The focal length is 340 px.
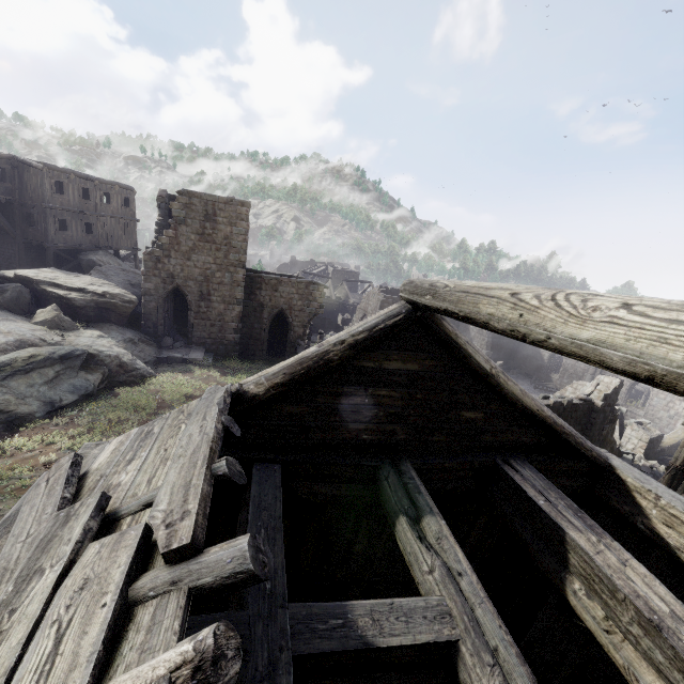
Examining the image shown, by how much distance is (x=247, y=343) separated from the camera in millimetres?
25172

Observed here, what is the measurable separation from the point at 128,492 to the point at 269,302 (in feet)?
72.9

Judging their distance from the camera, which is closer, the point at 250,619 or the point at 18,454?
the point at 250,619

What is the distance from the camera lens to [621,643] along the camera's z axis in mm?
3656

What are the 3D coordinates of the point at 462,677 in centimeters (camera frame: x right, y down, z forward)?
(102, 284, 289)

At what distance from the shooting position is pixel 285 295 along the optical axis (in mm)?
24969

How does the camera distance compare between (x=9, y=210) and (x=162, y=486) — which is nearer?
(x=162, y=486)

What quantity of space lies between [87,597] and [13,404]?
44.3 feet

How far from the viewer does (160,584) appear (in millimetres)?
2119

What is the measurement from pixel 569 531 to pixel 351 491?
2.96m

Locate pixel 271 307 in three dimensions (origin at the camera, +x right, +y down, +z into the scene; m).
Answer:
(-5.10, -2.53, 24.92)

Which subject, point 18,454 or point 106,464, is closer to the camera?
point 106,464

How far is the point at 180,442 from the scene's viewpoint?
138 inches

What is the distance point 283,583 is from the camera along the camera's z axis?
3227mm

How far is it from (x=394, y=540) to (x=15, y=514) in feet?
18.1

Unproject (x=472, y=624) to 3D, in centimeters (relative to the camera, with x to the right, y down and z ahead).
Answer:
(121, 260, 315)

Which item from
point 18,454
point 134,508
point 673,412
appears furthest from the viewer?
point 673,412

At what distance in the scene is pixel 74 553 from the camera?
2412 millimetres

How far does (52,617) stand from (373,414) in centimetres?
403

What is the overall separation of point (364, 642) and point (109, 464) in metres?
3.28

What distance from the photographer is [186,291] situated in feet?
72.1

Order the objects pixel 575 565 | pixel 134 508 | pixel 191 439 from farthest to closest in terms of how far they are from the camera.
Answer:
1. pixel 575 565
2. pixel 191 439
3. pixel 134 508

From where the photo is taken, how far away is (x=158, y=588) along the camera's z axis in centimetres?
211
